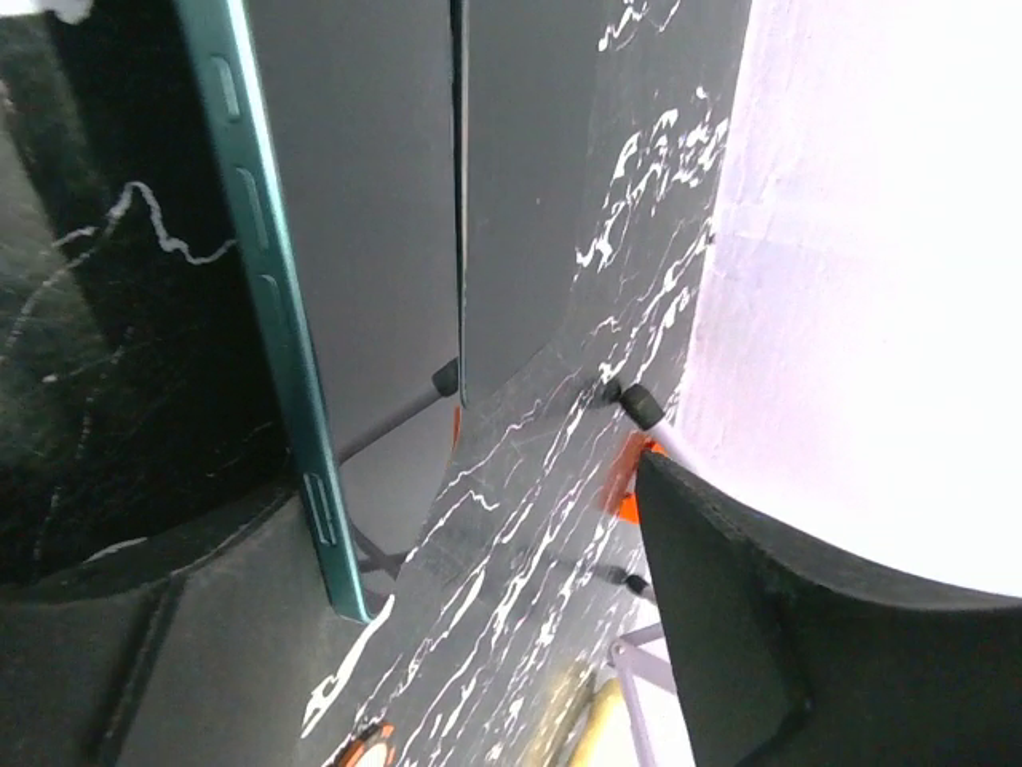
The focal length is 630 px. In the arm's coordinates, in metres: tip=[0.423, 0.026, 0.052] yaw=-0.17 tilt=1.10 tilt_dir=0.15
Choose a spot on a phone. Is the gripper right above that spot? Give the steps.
Phone: pixel (328, 96)
Where the gripper would land: (408, 434)
Error right in the picture ≈ -0.024 m
Error up in the picture ≈ 0.083 m
Picture right, in the arm's axes = (cos(yaw), sin(yaw)) = (cos(-0.17), sin(-0.17)) = (0.986, -0.169)
Picture up, in the arm's axes = (-sin(yaw), cos(yaw)) = (0.169, 0.986)
Move = error right · picture right + error up · picture up = -0.024 · (0.986, -0.169) + 0.083 · (0.169, 0.986) = (-0.010, 0.086) m
New position = tip + move = (0.423, 0.026) + (-0.010, 0.086) = (0.413, 0.112) m
Distance to move = √((-0.010)² + 0.086²) = 0.087 m
Lined up (within 0.02 m)? 0.087 ≥ 0.02, so no
